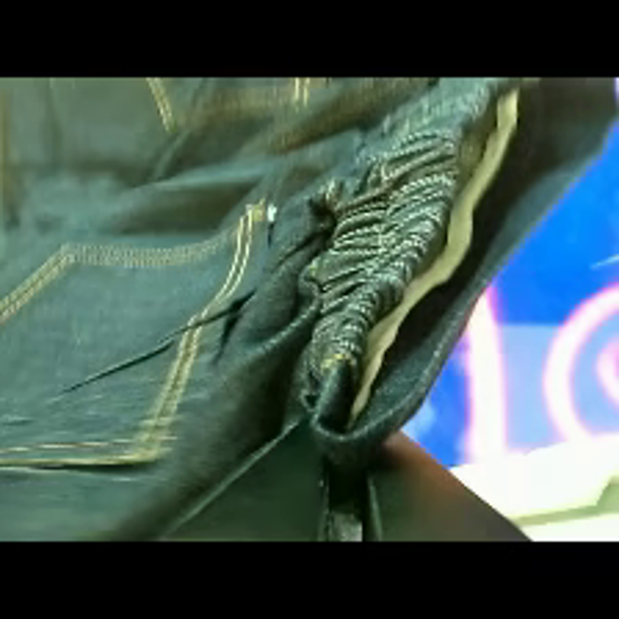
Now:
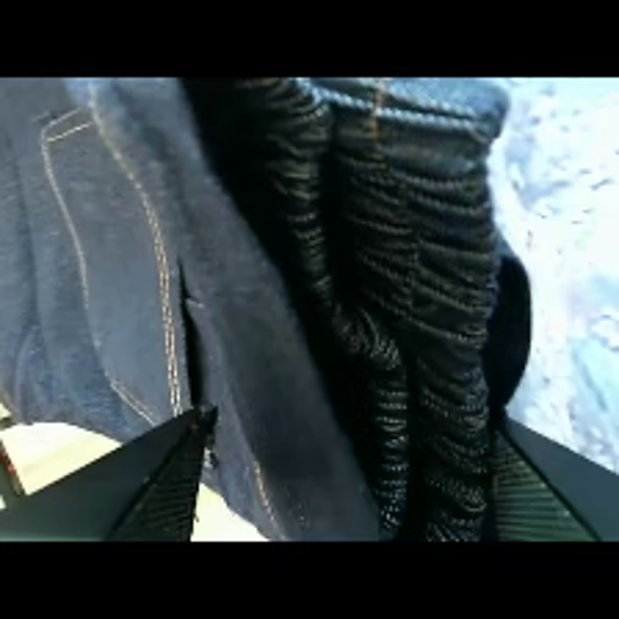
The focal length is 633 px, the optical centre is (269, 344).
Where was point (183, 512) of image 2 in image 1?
on the gripper
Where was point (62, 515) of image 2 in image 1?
on the gripper
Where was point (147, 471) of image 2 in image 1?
on the gripper
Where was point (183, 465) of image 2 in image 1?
on the gripper
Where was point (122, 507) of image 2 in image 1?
on the gripper
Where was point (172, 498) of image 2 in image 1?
on the gripper
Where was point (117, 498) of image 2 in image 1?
on the gripper
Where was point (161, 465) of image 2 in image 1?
on the gripper
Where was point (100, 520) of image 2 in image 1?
on the gripper
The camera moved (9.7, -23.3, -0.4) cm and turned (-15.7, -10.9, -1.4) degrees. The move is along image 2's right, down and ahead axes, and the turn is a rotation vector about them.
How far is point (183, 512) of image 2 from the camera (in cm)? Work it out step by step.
Same point in image 1: it moves with the camera, so can't triangulate
Depth ≈ 14.6 cm
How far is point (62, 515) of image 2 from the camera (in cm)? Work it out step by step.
Same point in image 1: it moves with the camera, so can't triangulate
Depth ≈ 10.6 cm
